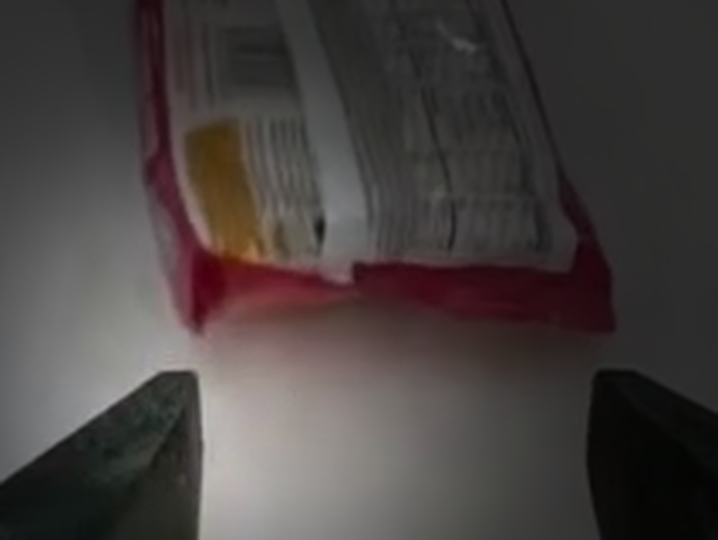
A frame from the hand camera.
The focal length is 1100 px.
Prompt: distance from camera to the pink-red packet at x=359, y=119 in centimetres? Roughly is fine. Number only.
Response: 27

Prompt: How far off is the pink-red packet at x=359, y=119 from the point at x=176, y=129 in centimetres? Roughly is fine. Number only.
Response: 4

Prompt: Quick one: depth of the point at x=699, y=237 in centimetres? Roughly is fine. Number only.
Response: 29

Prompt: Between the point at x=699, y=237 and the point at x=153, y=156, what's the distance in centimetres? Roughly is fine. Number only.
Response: 14

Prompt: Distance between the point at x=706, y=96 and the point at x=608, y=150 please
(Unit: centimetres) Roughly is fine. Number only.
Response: 4

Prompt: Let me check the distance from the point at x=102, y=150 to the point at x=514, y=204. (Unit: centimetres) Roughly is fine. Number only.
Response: 13

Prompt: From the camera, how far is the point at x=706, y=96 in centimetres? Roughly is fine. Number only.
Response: 32

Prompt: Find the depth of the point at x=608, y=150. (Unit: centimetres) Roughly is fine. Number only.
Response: 31

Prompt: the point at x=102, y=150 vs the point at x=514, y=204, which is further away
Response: point at x=102, y=150

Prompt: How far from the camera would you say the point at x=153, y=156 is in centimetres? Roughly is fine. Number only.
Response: 27

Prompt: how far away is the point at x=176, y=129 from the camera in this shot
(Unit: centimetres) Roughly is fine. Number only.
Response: 26

